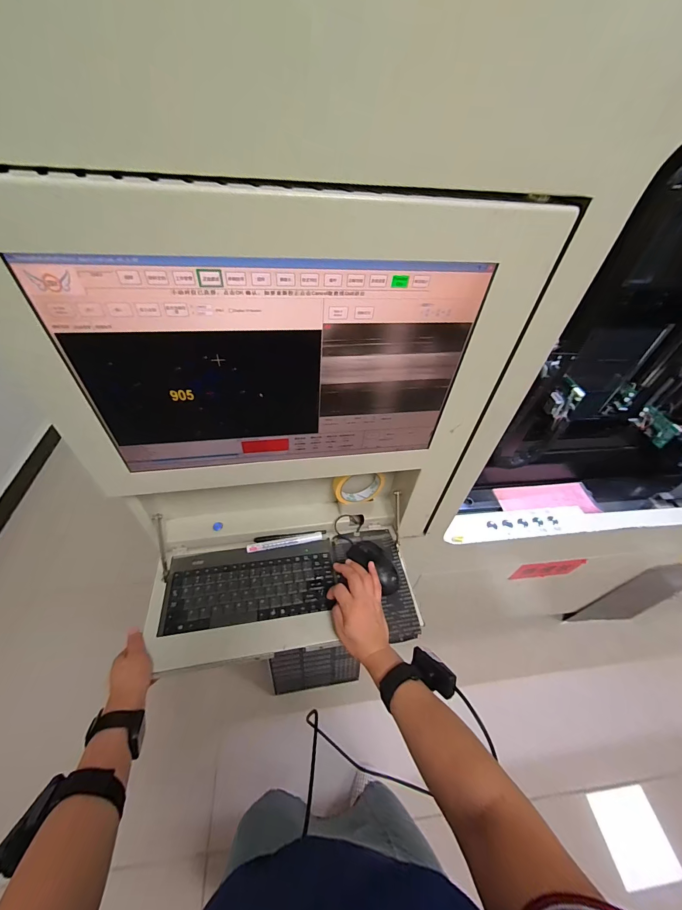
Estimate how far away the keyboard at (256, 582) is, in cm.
58.1
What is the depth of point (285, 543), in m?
0.633
